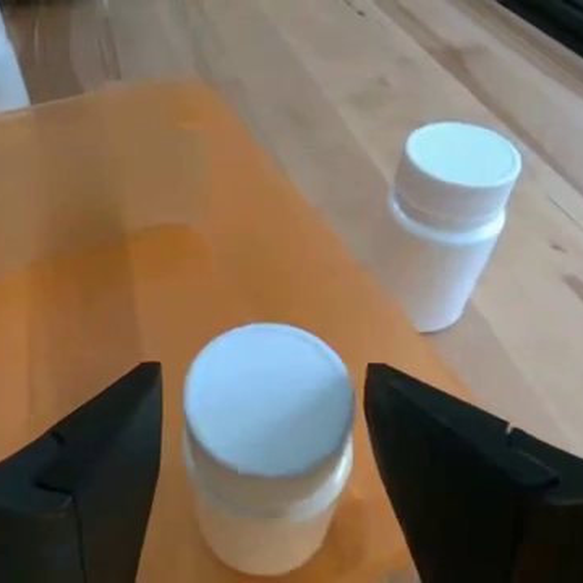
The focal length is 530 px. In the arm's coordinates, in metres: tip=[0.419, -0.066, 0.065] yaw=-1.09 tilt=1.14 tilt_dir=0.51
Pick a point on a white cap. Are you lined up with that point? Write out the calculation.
White cap: at (459, 170)
Where the gripper would land if it went straight down: (273, 383)
Error right in the image ~ 0.061 m
Error up in the image ~ 0.073 m
Image right, in the arm's axes = (cos(yaw), sin(yaw)) = (cos(-1.09), sin(-1.09)) = (0.462, -0.887)
Image up, in the arm's axes = (-sin(yaw), cos(yaw)) = (0.887, 0.462)
Move = error right * image right + error up * image up = 0.061 * (0.462, -0.887) + 0.073 * (0.887, 0.462) = (0.093, -0.020) m
New position = tip + move = (0.419, -0.066) + (0.093, -0.020) = (0.512, -0.086) m
Length of the move = sqrt(0.093**2 + (-0.020)**2) = 0.095 m
Lined up (within 0.02 m)? 0.095 >= 0.02, so no
